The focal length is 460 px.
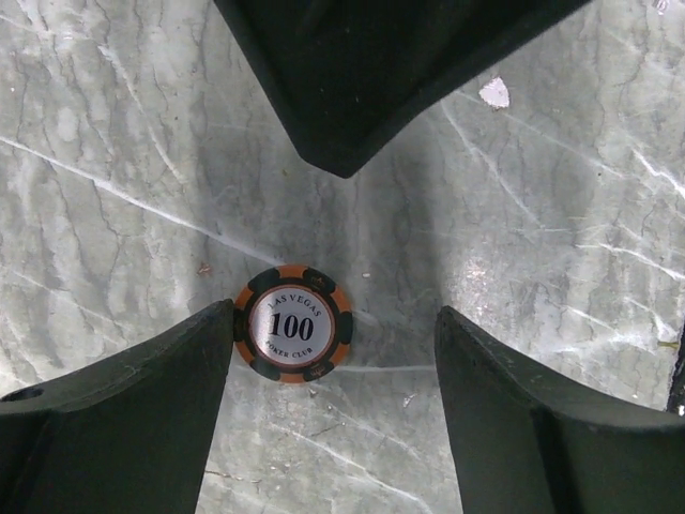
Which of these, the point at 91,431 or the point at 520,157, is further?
the point at 520,157

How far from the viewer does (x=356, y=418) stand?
0.522ft

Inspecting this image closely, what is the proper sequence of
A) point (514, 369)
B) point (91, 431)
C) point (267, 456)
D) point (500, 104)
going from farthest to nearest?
point (267, 456) → point (500, 104) → point (514, 369) → point (91, 431)

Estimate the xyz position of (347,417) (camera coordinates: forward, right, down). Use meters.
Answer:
(0.159, 0.002, 0.055)

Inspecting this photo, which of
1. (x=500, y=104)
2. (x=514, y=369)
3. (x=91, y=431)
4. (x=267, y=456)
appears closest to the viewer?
(x=91, y=431)

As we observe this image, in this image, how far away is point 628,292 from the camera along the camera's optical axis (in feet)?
0.49

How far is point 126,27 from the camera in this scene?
0.461ft

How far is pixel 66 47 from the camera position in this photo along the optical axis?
0.466 ft

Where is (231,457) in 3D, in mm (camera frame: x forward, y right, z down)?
(163, -39, 71)

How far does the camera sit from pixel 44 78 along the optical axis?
0.14m

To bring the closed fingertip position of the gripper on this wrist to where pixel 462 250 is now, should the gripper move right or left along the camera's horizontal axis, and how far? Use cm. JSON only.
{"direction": "right", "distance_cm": 4.2}

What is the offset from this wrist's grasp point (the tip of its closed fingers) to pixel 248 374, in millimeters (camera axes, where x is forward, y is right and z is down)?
(8, -29, 22)

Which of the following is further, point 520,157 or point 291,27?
point 520,157

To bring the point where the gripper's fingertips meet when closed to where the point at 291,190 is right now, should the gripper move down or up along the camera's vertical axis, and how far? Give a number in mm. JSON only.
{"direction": "up", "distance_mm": 40}

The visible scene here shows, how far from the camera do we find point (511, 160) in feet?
0.47

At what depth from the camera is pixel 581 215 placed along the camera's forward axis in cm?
14.6

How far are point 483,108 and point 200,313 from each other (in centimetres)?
10.5

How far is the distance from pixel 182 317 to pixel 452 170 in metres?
0.10

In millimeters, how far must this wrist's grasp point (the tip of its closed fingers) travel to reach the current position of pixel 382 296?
17

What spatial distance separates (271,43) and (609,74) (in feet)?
0.38

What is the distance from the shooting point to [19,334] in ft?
0.52

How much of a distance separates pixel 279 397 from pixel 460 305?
6.9 cm

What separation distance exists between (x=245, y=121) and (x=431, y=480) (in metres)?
0.14

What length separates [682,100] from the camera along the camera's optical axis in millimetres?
139

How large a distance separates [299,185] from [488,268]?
0.219ft

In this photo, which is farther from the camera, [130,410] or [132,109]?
[132,109]

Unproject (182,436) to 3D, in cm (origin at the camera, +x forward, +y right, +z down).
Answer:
(10.7, -3.7, 4.1)
